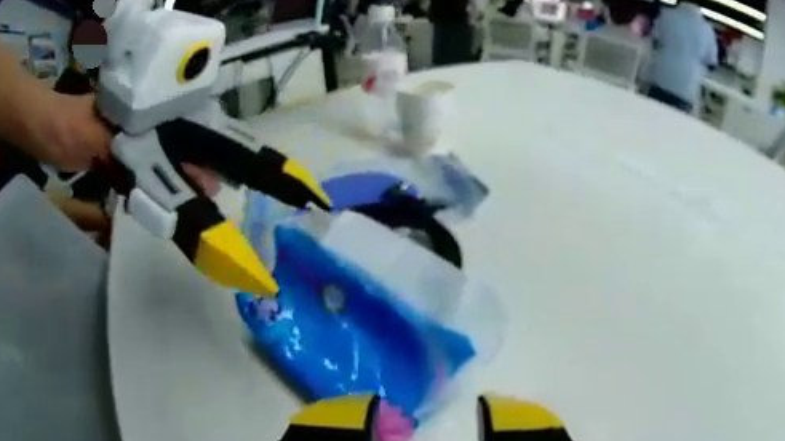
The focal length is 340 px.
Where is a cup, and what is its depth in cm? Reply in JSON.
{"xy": [422, 106], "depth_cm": 33.4}
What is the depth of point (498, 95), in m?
0.61
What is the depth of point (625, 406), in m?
0.15
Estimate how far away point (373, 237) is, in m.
0.18
